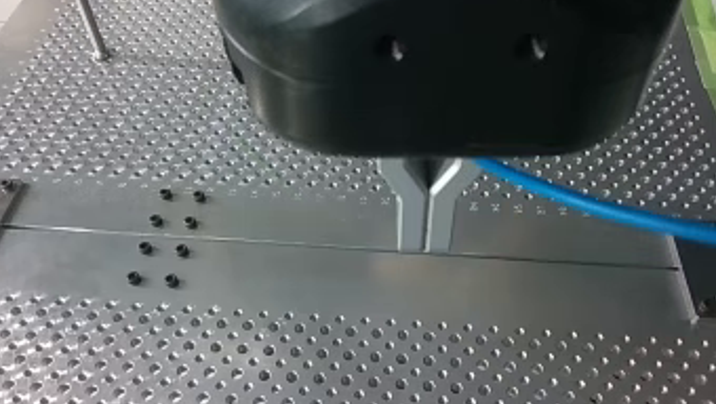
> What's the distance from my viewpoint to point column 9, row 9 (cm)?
About 179.3 centimetres
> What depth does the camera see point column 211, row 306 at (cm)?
About 50.8 centimetres
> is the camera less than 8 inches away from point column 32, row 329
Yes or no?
No
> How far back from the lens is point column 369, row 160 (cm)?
About 61.1 centimetres
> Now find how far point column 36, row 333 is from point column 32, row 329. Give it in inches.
About 0.2 inches
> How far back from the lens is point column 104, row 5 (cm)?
About 77.7 centimetres
